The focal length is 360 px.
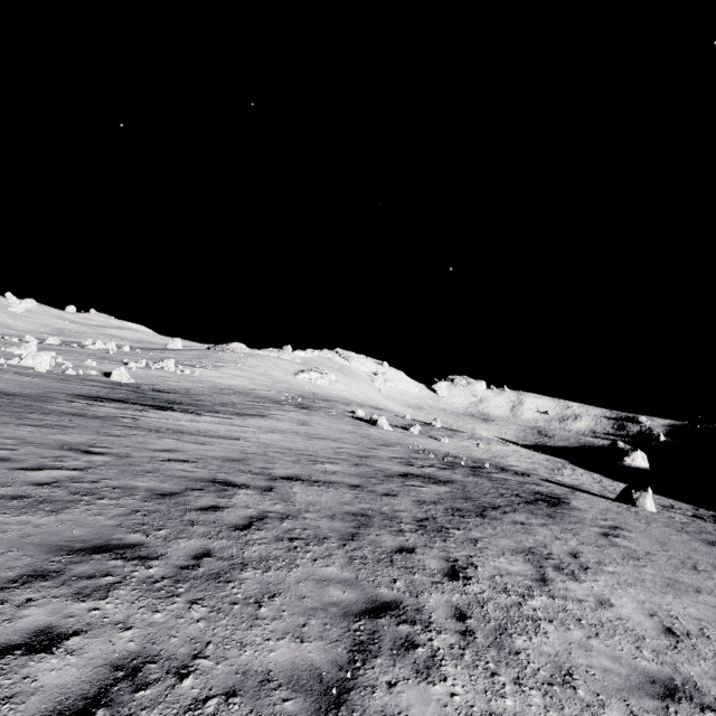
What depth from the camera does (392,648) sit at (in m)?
4.42

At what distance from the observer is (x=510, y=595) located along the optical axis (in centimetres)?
658

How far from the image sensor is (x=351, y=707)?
3.49 meters

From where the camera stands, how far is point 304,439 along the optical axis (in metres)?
19.6

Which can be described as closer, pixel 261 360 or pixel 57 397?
pixel 57 397

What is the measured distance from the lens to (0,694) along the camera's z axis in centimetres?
296

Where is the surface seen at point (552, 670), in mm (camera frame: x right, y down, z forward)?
(2582, 4159, 4762)

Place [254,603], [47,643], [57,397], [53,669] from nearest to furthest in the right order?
[53,669]
[47,643]
[254,603]
[57,397]

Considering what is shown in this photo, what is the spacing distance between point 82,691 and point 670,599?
10997mm

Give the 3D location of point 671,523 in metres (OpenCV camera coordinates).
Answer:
(14.45, 7.60, 16.48)

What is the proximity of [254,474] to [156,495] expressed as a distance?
10.9 ft

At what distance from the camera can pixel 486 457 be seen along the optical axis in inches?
1326

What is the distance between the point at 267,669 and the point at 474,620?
3328 mm

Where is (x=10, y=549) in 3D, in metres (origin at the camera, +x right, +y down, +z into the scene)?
(-4.70, 2.60, 4.84)

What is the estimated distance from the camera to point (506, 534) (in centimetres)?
1001

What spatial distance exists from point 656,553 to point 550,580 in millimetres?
6484

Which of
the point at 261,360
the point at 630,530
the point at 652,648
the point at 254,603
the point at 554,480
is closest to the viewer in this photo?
the point at 254,603

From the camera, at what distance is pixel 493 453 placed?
3878cm

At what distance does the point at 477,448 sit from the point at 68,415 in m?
36.8

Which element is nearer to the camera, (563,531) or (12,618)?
(12,618)

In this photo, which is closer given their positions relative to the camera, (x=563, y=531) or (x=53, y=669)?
(x=53, y=669)

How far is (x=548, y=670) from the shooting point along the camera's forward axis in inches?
187

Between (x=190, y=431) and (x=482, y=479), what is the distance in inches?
556
